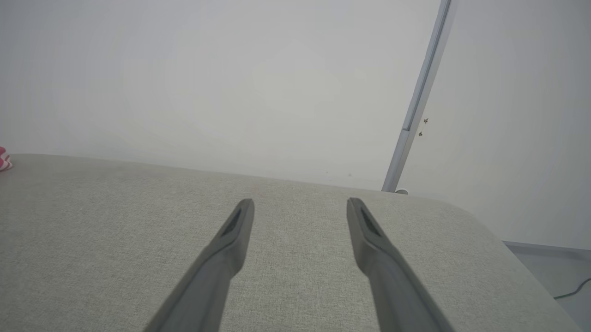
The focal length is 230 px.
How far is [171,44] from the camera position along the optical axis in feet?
1.681

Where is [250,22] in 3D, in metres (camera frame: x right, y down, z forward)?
(-0.098, -0.314, 0.496)

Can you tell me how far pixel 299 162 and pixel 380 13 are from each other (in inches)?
15.75

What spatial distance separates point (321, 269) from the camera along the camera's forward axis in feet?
0.896

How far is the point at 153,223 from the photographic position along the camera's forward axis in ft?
1.009

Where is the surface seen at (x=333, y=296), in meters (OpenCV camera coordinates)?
(0.042, 0.143, 0.245)

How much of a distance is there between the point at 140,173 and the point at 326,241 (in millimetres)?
370

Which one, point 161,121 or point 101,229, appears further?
point 161,121

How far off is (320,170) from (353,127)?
0.152 m

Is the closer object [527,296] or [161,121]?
[527,296]

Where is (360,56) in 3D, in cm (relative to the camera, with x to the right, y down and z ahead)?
(15.3, -25.2, 52.4)

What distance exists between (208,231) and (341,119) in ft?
1.392

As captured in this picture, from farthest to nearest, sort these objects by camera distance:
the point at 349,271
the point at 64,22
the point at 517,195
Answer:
the point at 517,195, the point at 64,22, the point at 349,271

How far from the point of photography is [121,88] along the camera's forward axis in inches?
21.77

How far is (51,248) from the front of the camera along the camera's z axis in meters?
0.260

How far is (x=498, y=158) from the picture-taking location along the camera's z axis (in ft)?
2.203

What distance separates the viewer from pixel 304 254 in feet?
0.949

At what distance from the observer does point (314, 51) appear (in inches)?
20.49

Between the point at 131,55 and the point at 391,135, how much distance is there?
0.674 metres

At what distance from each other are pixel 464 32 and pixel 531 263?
84.3 centimetres

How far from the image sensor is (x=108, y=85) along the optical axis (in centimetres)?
54.9

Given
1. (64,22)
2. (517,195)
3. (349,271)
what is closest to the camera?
(349,271)

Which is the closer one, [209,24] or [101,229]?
[101,229]
